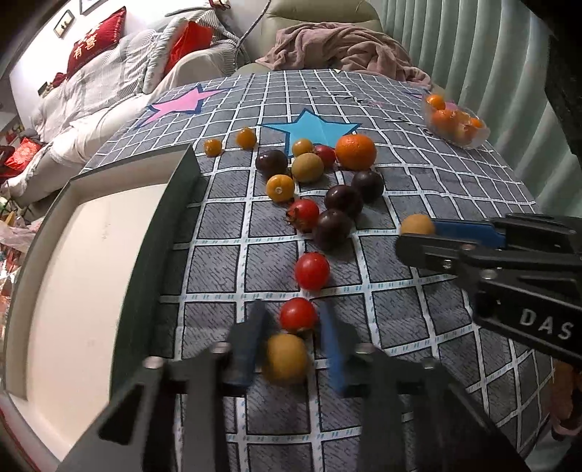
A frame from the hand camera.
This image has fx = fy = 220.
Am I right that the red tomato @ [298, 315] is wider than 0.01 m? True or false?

true

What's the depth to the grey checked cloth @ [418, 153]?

22.5 cm

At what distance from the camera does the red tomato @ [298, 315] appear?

11.2 cm

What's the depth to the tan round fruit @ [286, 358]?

9.3 cm

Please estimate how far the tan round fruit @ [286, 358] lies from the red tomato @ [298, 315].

2.5 cm

